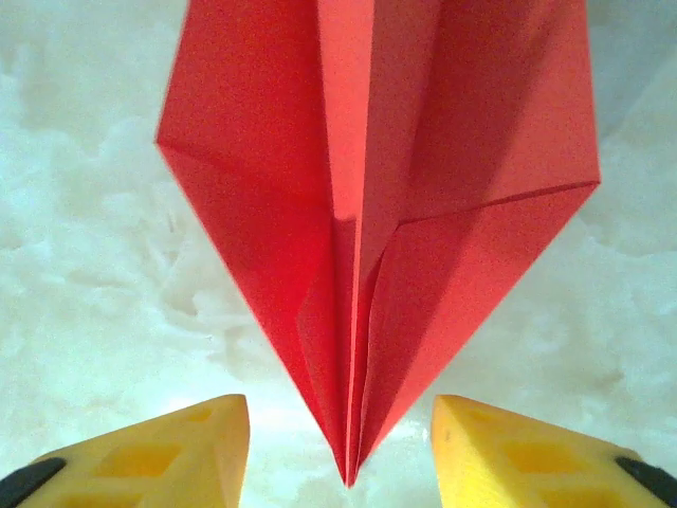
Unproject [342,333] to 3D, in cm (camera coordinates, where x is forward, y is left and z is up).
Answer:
(13.2, -0.1, -2.4)

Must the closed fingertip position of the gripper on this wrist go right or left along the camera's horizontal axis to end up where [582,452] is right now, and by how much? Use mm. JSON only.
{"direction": "right", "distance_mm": 38}

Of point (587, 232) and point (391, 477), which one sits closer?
point (587, 232)

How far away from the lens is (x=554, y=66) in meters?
0.112

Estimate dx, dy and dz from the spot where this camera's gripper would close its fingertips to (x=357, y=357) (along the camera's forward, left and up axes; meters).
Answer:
(0.035, -0.005, 0.005)

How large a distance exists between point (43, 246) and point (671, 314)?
22.3cm

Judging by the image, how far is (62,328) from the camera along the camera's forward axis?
0.159m

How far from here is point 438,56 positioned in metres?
0.121

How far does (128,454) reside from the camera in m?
0.069

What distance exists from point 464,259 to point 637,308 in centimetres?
6.4

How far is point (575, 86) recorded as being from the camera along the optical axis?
11.1cm

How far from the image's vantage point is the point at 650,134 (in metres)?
0.127

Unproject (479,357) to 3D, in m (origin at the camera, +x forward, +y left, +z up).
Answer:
(0.148, -0.050, -0.035)

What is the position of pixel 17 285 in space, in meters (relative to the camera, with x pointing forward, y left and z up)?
(0.156, 0.122, -0.010)

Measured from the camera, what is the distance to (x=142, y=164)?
142 mm

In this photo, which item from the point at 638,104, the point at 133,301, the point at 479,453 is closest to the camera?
the point at 479,453

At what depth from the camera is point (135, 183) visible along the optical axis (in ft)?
0.470

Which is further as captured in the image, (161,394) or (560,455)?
(161,394)

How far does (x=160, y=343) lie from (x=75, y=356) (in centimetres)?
3.6

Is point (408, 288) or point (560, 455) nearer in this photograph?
point (560, 455)

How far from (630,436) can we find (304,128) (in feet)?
0.522

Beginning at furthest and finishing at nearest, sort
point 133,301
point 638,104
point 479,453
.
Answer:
1. point 133,301
2. point 638,104
3. point 479,453

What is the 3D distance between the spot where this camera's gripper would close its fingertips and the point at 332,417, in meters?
0.050

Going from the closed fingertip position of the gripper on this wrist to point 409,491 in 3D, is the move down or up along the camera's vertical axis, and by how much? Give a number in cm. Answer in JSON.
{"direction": "down", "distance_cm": 5.7}

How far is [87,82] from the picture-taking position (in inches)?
5.37

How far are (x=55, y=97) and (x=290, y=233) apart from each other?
0.094 m

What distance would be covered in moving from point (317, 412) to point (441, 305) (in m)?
0.056
